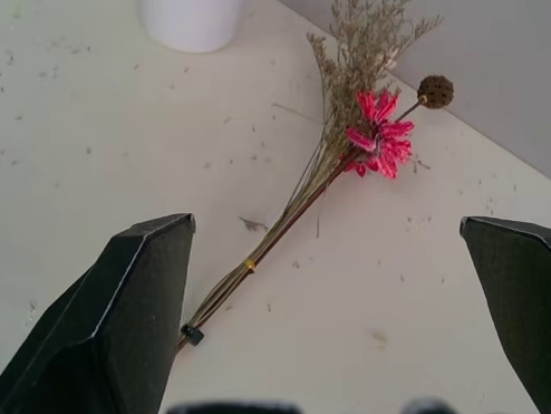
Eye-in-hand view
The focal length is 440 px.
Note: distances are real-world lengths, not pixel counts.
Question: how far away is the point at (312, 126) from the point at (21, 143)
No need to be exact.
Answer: ~20 cm

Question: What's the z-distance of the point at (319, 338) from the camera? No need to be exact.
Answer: ~26 cm

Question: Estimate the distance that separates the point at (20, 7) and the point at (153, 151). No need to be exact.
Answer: ~15 cm

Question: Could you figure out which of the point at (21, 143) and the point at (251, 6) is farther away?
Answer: The point at (251, 6)

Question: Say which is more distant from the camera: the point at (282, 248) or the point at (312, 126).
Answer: The point at (312, 126)

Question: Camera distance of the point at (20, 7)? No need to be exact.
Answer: ~32 cm

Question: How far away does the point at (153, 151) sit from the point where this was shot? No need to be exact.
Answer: ~29 cm

